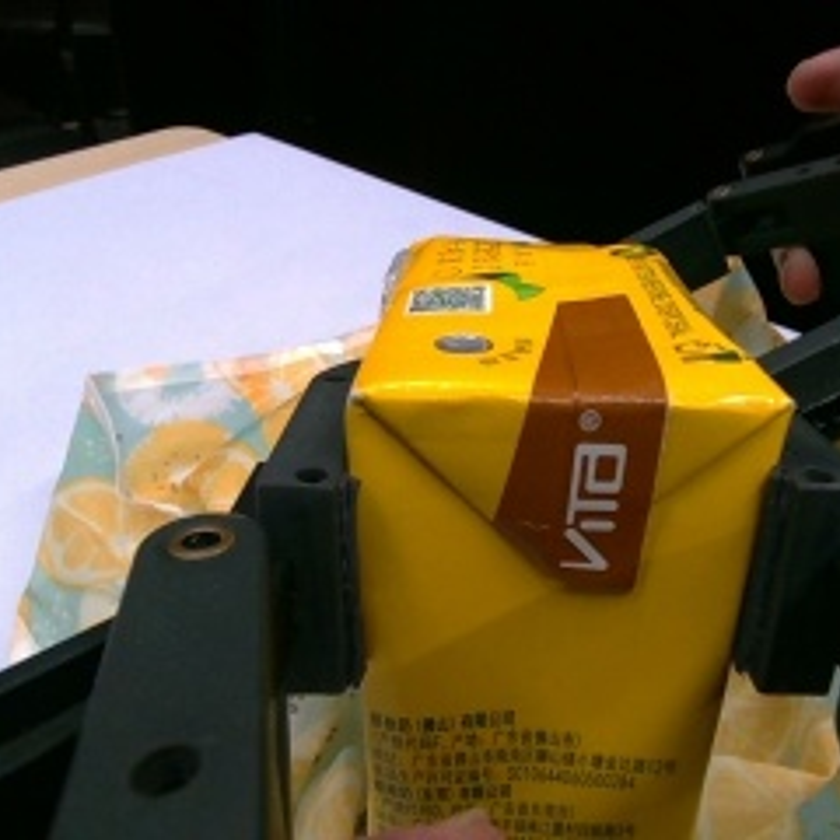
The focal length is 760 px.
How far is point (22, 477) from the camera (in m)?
0.27
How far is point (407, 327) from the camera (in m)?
0.09
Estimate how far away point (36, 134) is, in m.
1.06
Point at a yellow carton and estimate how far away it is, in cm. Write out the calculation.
Pixel: (568, 421)
Edges: (357, 533), (745, 549)
Apparent size = √((745 - 357)² + (549 - 533)²) = 388 px
Actual size ≈ 4.1 cm
Depth = focal length × actual size / apparent size = 760 × 4.1 / 388 = 8.0 cm
